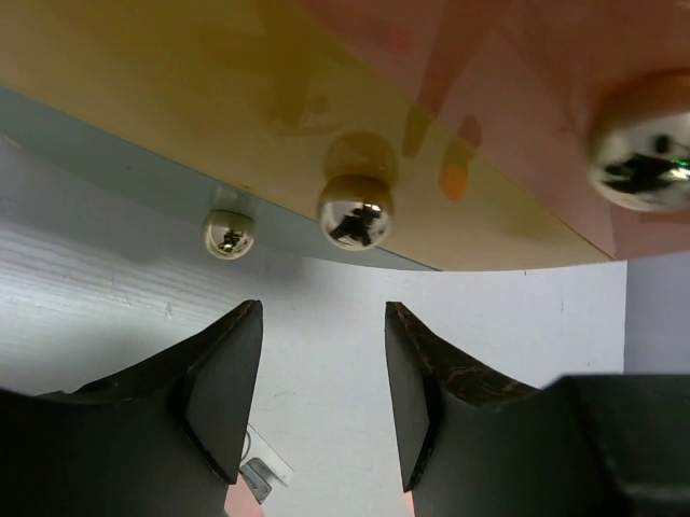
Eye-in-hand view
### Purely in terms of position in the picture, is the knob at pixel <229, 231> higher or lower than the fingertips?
The knob at pixel <229, 231> is higher in the picture.

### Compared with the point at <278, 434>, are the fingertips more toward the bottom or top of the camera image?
The fingertips are nearer the top of the camera image than the point at <278, 434>.

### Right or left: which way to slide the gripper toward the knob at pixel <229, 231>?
Left, judging by the image.

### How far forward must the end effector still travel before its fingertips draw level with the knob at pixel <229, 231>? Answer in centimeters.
Roughly 4.1cm.

